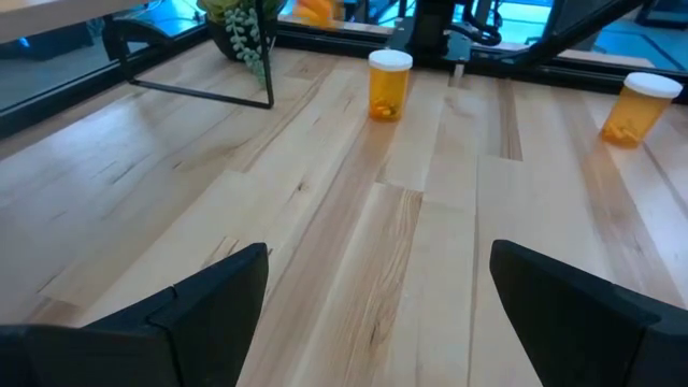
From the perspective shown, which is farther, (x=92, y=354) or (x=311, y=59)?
(x=311, y=59)

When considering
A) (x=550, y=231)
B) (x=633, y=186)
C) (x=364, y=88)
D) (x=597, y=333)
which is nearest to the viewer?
(x=597, y=333)

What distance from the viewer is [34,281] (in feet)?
0.718

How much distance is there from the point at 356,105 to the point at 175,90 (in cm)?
22.7

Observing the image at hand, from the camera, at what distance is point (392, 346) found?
19.6cm

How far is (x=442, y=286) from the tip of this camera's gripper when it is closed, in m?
0.135

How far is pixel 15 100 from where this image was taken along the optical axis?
359 mm

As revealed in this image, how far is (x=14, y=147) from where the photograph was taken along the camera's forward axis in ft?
1.071

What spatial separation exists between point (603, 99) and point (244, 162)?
46.8cm

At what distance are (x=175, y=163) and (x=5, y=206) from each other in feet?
0.408

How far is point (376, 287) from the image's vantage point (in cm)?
22.6

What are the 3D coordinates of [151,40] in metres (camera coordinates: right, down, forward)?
(-0.281, -0.224, 0.493)

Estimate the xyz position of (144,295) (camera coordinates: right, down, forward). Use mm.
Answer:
(-126, 61, 215)

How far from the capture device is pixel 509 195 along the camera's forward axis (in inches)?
11.90

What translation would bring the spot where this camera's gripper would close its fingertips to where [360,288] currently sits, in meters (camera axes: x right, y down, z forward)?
(-0.002, 0.040, 0.115)

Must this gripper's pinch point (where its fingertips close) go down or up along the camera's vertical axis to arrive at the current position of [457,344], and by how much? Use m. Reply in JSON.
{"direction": "down", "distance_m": 0.066}

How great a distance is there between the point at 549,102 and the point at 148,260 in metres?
0.478

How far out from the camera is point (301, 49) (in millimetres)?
559

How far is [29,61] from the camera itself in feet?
8.369

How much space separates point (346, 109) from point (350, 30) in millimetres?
244

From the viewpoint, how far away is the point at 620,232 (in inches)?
10.68

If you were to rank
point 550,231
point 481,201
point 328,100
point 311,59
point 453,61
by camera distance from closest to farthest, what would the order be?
point 550,231 → point 481,201 → point 328,100 → point 453,61 → point 311,59

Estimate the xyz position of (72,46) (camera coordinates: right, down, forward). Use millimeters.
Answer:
(-2196, -1197, 2748)

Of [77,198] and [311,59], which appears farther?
[311,59]

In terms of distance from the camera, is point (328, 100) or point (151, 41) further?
point (151, 41)

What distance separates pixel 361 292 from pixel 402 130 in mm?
211

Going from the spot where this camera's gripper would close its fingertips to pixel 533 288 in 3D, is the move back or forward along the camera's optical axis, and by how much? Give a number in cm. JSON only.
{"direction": "back", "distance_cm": 2.4}
